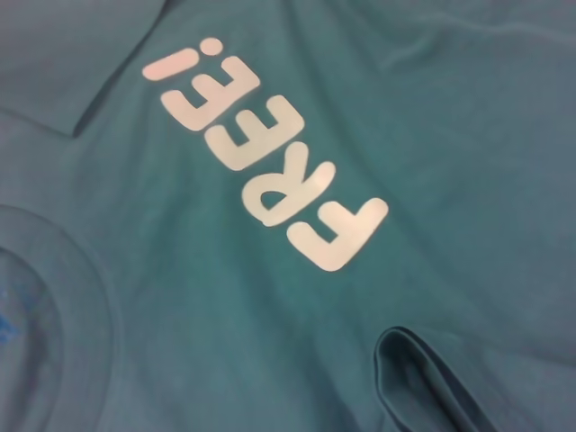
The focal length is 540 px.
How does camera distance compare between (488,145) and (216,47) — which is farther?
(216,47)

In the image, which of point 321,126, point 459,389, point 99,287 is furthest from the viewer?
point 321,126

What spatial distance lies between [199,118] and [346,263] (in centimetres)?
12.3

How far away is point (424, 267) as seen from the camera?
26.7cm

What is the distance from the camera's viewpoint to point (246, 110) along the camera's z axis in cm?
31.9

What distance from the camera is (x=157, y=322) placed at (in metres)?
0.26

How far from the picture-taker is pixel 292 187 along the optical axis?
0.961ft

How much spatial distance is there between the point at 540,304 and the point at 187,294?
0.17m

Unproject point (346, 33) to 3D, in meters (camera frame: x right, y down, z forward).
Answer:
(0.033, -0.115, 0.340)

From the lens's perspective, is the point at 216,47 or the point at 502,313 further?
the point at 216,47

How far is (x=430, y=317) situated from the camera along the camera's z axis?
0.26 m

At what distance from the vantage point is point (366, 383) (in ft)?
0.80

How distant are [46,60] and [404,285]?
25.7 cm

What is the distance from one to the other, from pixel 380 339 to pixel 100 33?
0.26 m

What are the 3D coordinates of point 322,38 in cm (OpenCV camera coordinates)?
(1.8, -11.2, 34.0)

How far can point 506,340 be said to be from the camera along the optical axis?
9.76 inches

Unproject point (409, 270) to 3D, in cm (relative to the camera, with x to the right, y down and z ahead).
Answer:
(5.7, 2.5, 26.7)

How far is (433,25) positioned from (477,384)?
21.4cm

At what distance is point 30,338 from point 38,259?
42 millimetres

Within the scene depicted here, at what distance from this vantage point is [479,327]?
0.25 m

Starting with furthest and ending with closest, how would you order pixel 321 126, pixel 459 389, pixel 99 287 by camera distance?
pixel 321 126 > pixel 99 287 > pixel 459 389

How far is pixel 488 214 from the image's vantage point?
0.28 m

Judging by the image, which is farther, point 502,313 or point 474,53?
point 474,53
